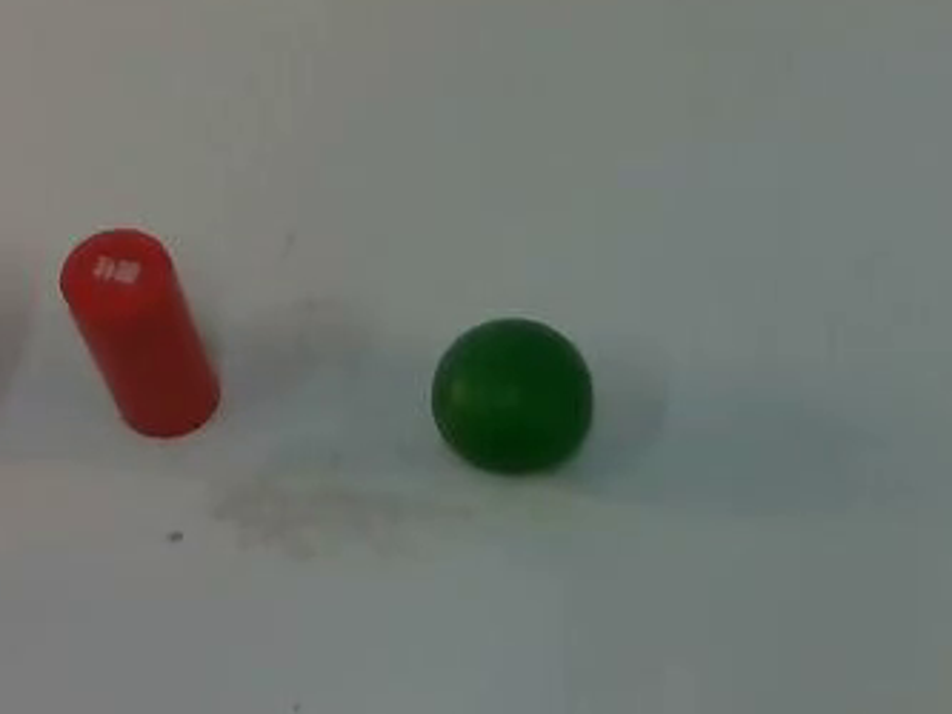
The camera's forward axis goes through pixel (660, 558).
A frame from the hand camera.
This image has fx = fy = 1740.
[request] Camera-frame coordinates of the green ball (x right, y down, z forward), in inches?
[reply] (-1.5, -1.7, 18.2)
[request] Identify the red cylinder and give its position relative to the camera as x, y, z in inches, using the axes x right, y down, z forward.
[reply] (-5.3, -2.3, 17.8)
